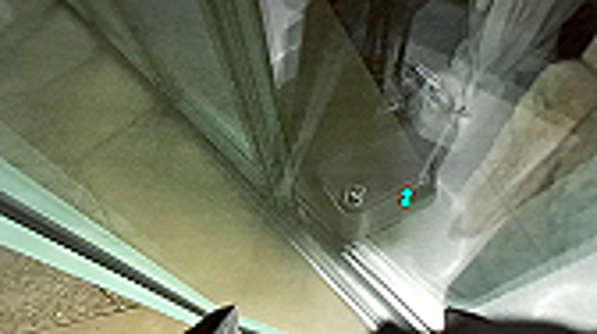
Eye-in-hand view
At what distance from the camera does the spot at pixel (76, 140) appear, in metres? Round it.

0.24 metres

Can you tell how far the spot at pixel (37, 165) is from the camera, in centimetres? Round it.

22 centimetres

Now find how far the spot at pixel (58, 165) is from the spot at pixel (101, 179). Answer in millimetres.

36 millimetres

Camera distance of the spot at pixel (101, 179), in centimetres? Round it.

26 centimetres

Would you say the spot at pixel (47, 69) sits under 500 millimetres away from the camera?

Yes

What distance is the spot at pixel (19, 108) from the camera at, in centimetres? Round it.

20 centimetres

